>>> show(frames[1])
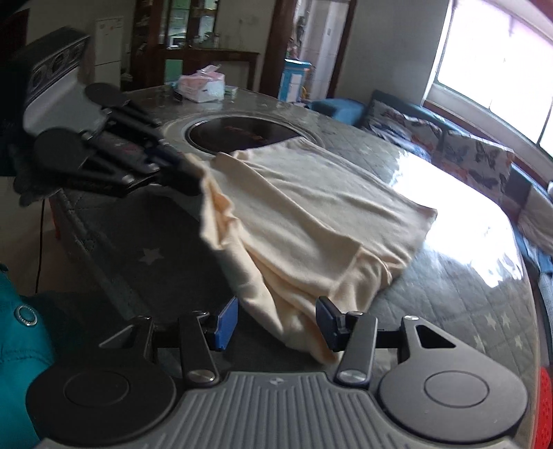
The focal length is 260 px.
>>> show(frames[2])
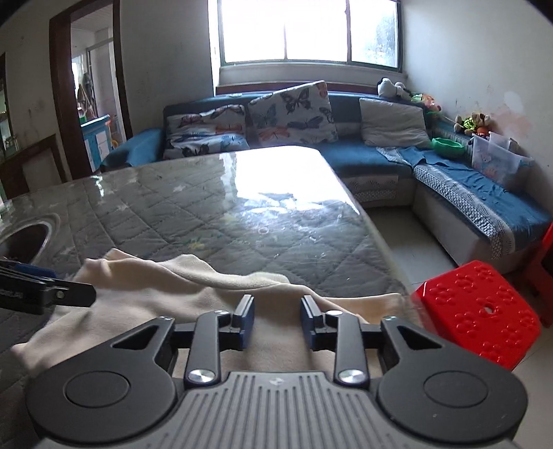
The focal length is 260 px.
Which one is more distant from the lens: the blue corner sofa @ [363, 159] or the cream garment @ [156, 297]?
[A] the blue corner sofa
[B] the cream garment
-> A
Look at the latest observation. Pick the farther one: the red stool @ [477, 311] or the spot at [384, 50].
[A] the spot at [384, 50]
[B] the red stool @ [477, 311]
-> A
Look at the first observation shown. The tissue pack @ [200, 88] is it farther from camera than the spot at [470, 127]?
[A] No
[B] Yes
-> A
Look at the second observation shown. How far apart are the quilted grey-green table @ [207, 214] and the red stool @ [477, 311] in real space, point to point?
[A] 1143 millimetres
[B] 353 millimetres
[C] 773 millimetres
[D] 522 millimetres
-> D
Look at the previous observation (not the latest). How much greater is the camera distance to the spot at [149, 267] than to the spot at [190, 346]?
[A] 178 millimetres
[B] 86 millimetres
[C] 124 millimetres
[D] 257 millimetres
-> C
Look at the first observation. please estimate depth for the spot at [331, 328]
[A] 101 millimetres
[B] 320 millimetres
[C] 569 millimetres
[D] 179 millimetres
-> A
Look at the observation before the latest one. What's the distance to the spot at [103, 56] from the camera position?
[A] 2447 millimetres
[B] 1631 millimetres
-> A
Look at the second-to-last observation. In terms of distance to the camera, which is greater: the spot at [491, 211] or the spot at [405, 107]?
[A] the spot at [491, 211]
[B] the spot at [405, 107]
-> B
